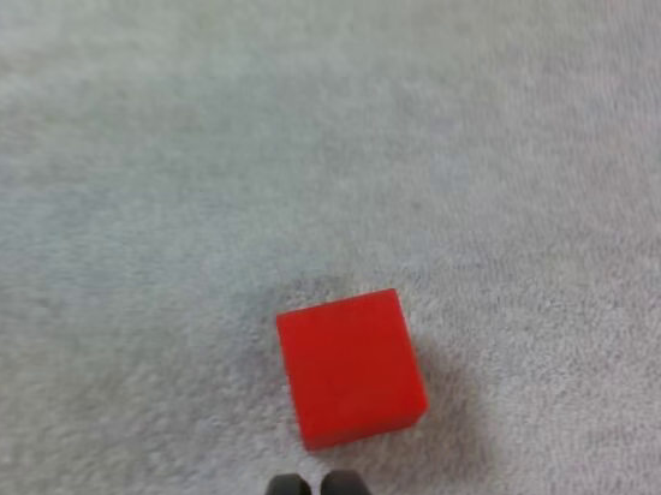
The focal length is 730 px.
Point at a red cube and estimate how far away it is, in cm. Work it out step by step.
Position in the image: (346, 349)
Edge pixels: (290, 383), (413, 353)
Apparent size = sqrt((413 - 290)^2 + (383 - 353)^2) = 127 px
Actual size: about 3.4 cm
Depth = focal length * actual size / apparent size = 730 * 3.4 / 127 = 19.5 cm
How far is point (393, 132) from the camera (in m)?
0.255
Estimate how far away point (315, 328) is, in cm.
19.6
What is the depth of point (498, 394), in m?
0.229
